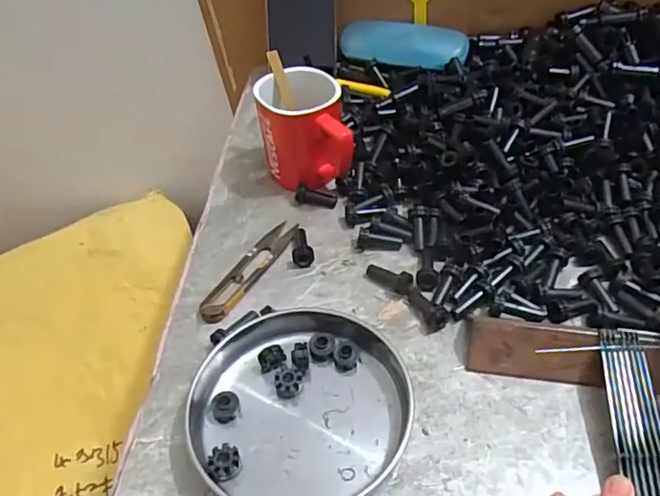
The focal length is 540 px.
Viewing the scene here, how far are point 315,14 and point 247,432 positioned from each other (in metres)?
0.577

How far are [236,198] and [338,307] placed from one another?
170mm

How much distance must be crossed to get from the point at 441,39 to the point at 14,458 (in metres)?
0.758

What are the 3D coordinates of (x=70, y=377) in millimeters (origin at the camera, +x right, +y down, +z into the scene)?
(-358, 179, 765)

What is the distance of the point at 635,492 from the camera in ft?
0.999

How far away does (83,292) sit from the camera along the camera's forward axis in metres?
0.790

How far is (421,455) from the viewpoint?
13.52 inches

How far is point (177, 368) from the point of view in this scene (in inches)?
15.78

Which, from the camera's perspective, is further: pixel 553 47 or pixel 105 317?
pixel 105 317

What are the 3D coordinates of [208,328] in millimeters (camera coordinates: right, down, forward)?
(-93, 62, 423)

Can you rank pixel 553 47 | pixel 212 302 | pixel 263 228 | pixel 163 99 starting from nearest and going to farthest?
1. pixel 212 302
2. pixel 263 228
3. pixel 553 47
4. pixel 163 99

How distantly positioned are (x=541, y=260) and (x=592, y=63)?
0.273 meters

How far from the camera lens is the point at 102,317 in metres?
0.790

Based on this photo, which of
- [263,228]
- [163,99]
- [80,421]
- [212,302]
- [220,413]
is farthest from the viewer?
[163,99]

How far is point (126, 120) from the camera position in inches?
37.78

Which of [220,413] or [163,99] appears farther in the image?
[163,99]

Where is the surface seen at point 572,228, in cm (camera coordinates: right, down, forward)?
(21.0, -1.7, 46.1)

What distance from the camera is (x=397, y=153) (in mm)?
542

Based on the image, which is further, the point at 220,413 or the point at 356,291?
the point at 356,291

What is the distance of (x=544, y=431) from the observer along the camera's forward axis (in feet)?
1.147

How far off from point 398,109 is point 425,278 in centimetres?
21.8

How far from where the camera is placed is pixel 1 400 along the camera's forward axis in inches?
29.72

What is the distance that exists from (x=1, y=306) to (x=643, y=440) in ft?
2.645
